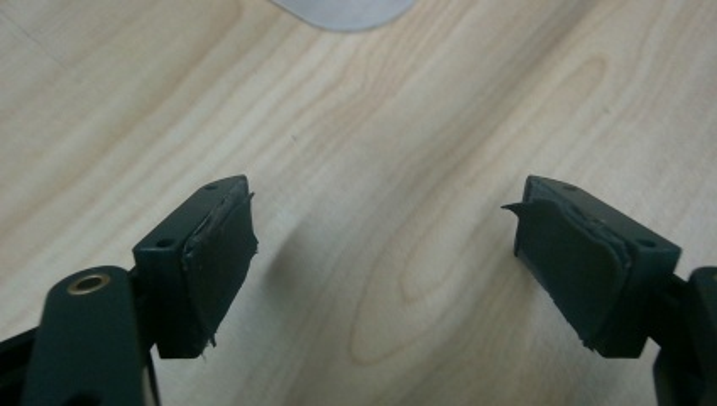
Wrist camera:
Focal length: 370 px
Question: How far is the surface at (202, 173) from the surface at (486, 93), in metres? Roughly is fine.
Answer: roughly 0.10 meters

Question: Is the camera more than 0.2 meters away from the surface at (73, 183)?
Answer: no

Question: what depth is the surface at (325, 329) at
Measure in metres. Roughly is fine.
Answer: roughly 0.10 meters

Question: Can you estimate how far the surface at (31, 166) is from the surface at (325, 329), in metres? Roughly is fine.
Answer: roughly 0.12 meters

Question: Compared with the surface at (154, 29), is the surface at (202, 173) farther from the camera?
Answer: no

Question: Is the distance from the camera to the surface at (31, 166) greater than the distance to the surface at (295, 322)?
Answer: yes

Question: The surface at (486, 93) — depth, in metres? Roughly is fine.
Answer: roughly 0.12 meters

